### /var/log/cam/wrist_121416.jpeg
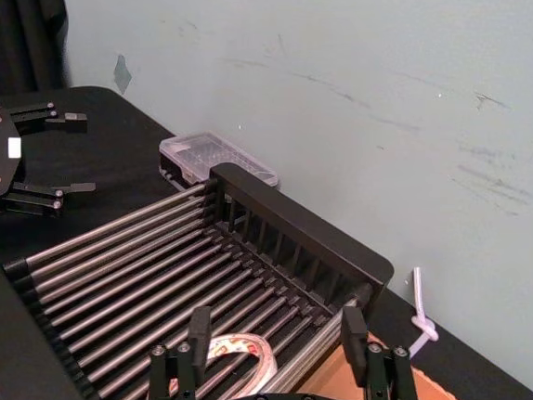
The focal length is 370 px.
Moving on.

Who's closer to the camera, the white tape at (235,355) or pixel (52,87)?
The white tape at (235,355)
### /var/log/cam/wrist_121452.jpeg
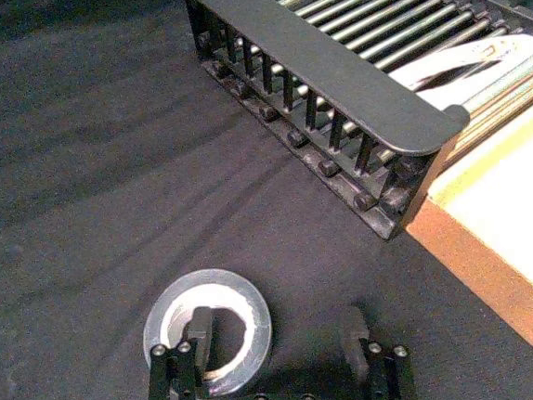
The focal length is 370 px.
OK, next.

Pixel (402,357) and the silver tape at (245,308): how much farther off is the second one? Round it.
3 cm
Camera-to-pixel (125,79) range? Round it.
31 cm
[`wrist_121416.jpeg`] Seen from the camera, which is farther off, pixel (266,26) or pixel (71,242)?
Pixel (266,26)
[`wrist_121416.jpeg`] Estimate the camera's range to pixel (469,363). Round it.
34 cm
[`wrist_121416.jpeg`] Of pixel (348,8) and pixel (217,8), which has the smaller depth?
Pixel (348,8)
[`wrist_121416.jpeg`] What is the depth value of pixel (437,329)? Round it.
37 cm
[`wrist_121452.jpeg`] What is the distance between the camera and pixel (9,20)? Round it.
38 cm
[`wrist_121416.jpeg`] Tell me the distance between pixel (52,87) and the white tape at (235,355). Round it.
89 cm
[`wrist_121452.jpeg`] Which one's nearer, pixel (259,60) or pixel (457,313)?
Pixel (457,313)
